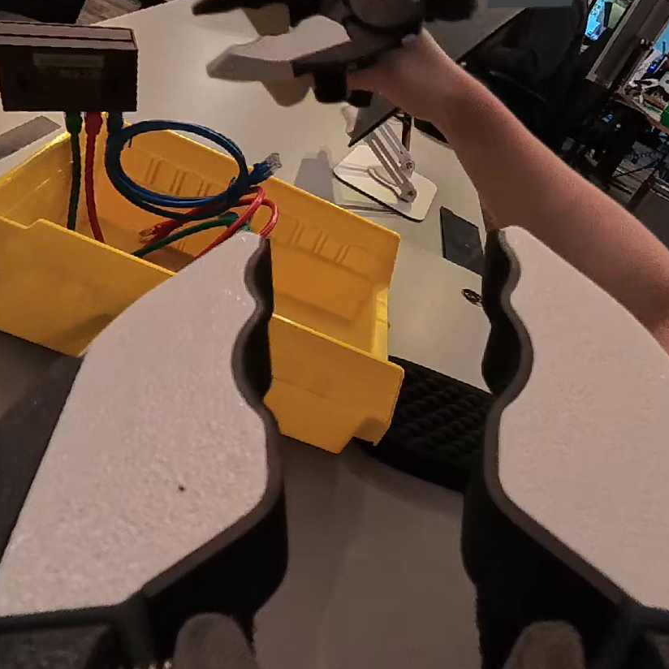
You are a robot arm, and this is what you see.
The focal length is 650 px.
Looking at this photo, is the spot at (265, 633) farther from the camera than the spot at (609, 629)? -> yes
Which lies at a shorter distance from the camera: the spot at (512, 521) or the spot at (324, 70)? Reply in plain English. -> I'd say the spot at (512, 521).
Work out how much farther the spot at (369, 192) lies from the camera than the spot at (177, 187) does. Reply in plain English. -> It's 0.437 m deeper.
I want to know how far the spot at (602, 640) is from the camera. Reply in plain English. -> The depth is 0.065 m.
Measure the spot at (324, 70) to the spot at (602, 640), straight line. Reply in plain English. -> Somewhere around 0.412 m.
